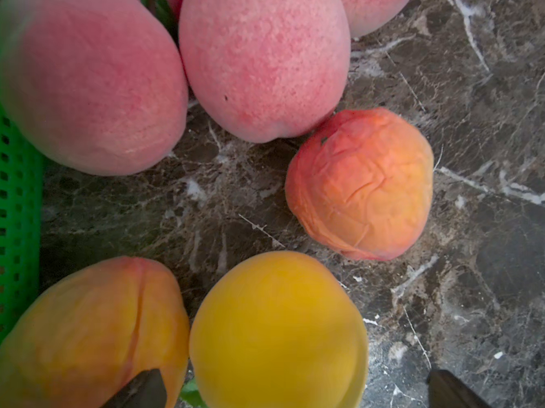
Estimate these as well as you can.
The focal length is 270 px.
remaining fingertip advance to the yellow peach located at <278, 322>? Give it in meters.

0.014 m

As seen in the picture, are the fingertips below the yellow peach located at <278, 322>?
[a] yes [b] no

a

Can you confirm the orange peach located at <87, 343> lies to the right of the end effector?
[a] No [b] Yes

a

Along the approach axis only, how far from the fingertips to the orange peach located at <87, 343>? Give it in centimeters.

0.8 cm

